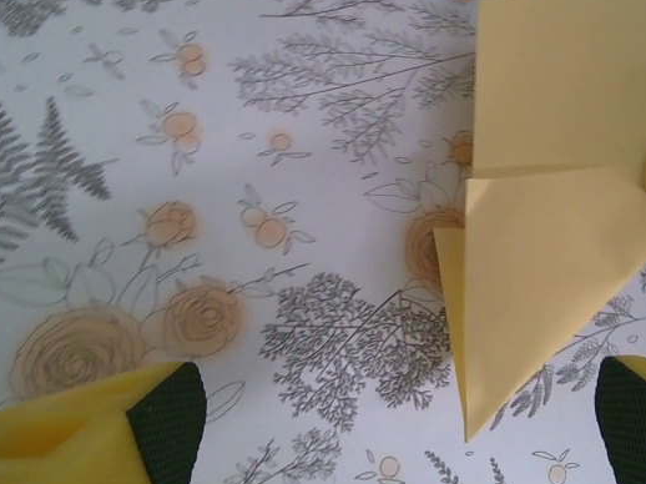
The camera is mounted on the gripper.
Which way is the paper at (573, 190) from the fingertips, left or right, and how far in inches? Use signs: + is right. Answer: 2.5
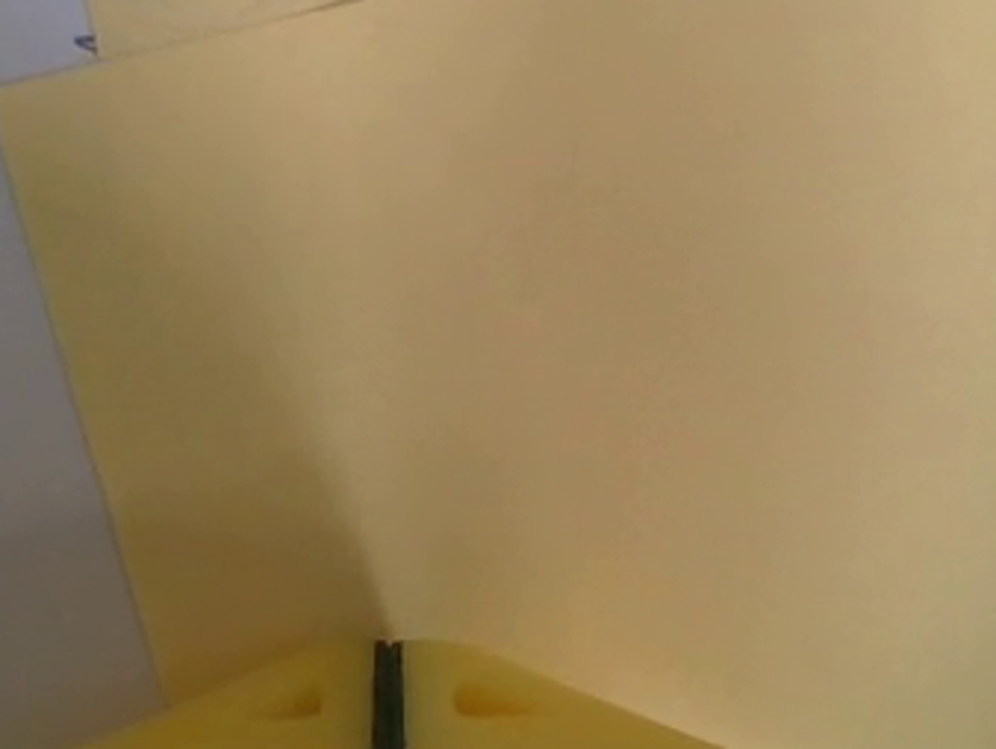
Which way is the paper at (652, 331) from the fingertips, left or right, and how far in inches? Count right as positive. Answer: 0.9
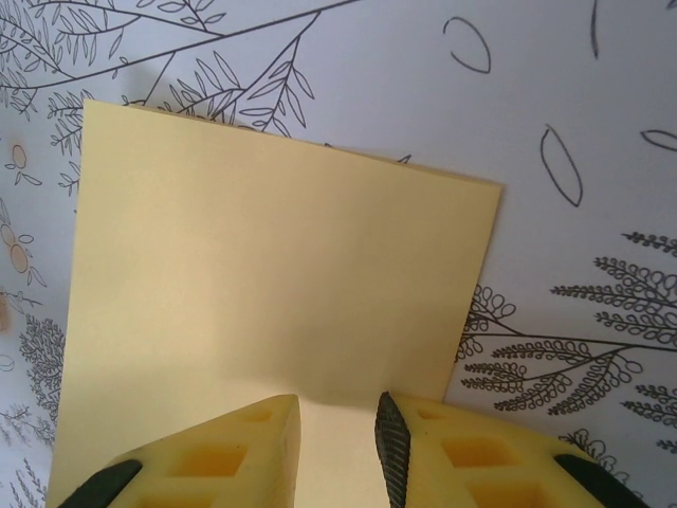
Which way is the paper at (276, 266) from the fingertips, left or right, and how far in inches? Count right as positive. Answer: -0.6
